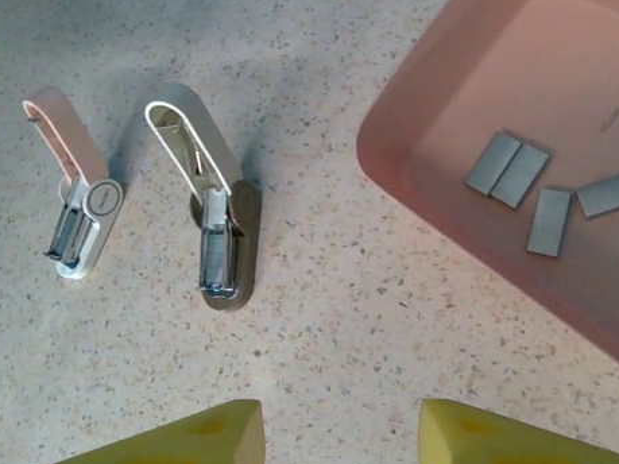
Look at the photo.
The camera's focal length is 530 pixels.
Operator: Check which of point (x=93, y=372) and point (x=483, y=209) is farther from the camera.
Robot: point (x=93, y=372)
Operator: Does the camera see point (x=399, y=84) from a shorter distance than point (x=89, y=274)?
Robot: yes
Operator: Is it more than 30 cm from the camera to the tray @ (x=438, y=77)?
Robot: no
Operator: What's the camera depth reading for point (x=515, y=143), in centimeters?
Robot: roughly 22 cm
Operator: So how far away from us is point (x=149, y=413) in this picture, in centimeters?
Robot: roughly 28 cm
